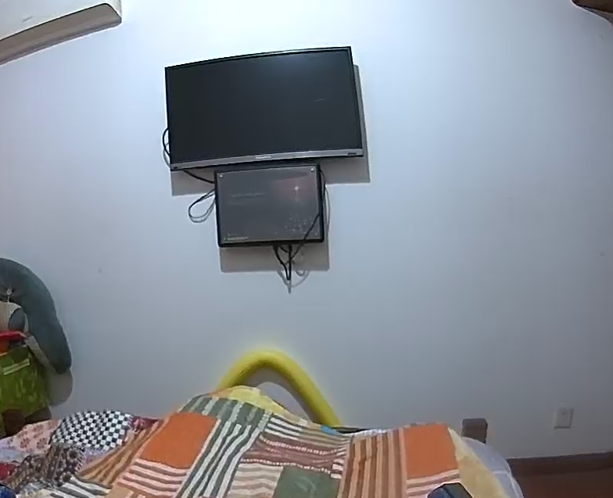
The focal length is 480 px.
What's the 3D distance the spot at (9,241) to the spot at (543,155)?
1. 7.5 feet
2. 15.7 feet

1. 7.5 feet

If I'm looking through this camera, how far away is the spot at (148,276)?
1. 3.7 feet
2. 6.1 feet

2. 6.1 feet

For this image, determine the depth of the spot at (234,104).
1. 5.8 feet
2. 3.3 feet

1. 5.8 feet

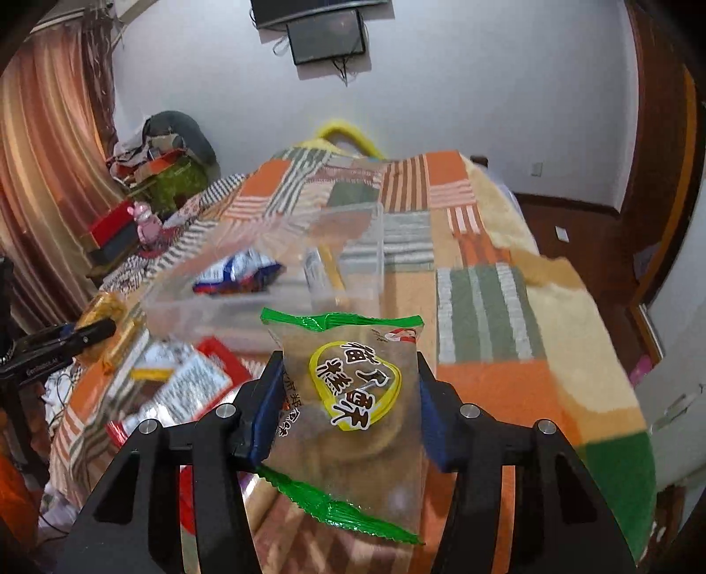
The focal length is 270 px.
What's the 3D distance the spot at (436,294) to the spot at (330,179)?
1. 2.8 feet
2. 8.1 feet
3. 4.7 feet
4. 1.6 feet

4. 1.6 feet

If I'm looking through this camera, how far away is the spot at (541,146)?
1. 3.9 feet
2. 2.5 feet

1. 3.9 feet

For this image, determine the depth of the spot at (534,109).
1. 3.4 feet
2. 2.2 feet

1. 3.4 feet

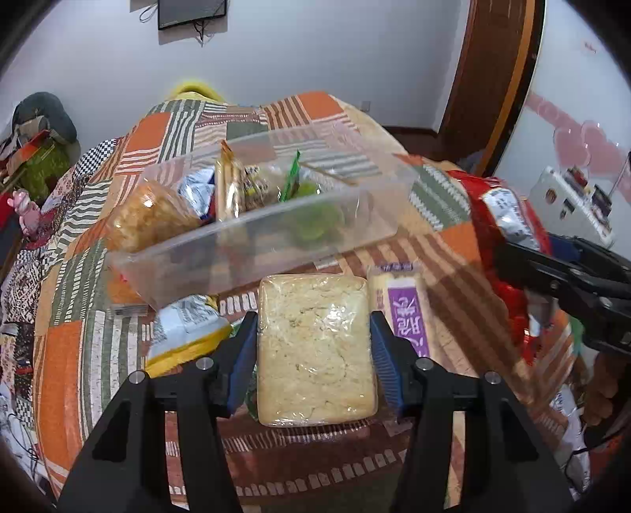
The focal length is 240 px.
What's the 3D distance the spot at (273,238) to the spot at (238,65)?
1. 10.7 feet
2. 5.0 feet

2. 5.0 feet

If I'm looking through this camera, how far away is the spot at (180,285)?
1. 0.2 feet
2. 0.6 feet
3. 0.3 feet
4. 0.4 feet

2. 0.6 feet

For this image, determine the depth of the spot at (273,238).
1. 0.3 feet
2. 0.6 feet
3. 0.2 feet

2. 0.6 feet

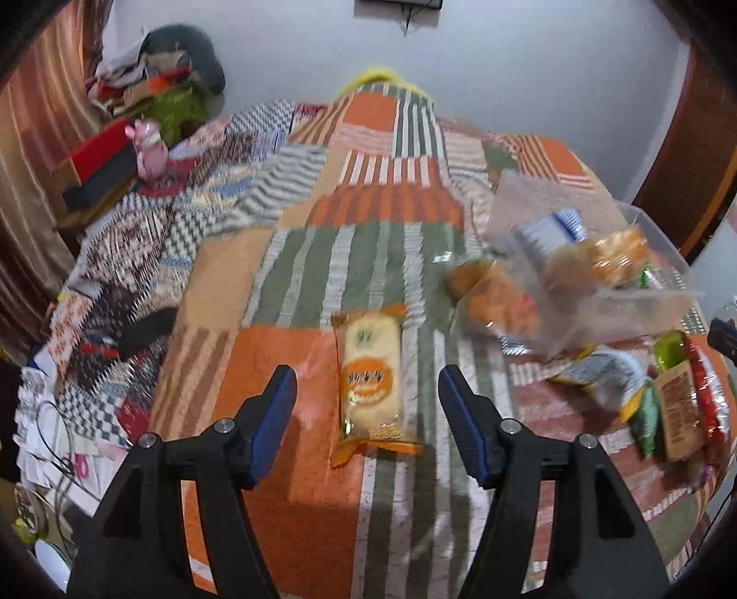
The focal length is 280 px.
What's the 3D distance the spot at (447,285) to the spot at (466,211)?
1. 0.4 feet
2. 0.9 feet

1. 0.4 feet

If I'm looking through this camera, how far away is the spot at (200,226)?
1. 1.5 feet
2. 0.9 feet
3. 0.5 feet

1. 1.5 feet

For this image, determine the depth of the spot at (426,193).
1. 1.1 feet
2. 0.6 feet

1. 1.1 feet

